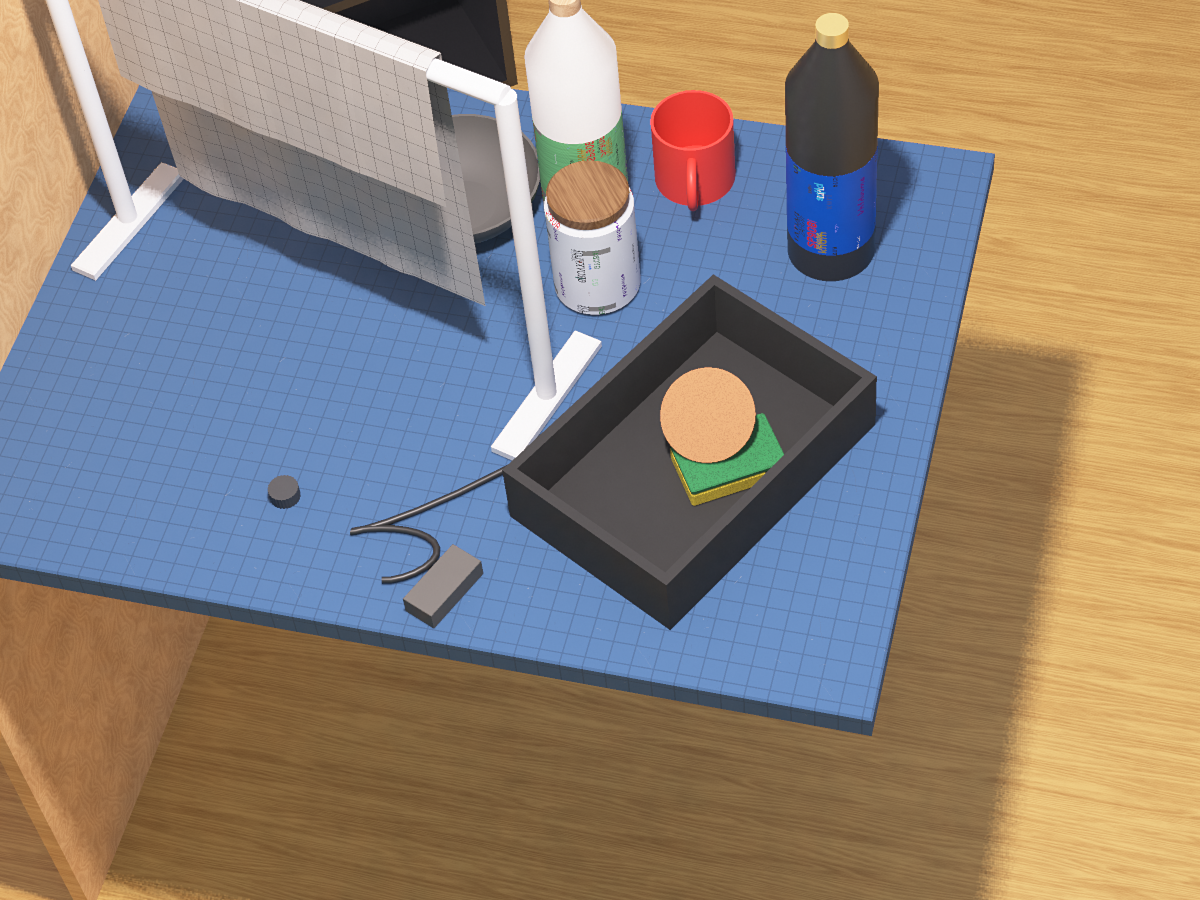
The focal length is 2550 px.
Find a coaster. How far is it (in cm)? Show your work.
Position in the image: (708, 415)
Edges: (674, 448), (741, 381)
Apparent size = sqrt((741 - 674)**2 + (448 - 381)**2) = 95 px
Physical size ~ 8.9 cm
Depth = focal length * physical size / apparent size = 2550 * 8.9 / 95 = 238.9 cm
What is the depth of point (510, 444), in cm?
243.9
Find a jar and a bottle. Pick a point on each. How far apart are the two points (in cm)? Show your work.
Jar: pixel (592, 237), depth ~ 244.1 cm
Bottle: pixel (831, 156), depth ~ 239.9 cm
Offset in the image plane ~ 23.7 cm
Depth offset = 244.1 - 239.9 = 4.2 cm
Straight-line distance = sqrt(offset in the image plane**2 + depth offset**2) = sqrt(23.7**2 + 4.2**2) = 24.1 cm
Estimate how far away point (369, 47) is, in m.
2.176
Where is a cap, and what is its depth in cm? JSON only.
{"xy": [284, 492], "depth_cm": 242.0}
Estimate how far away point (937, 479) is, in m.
3.316
